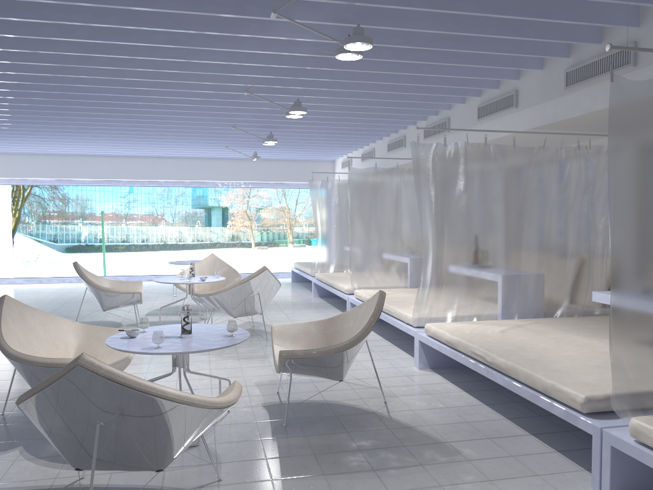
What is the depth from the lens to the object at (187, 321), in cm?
333.6
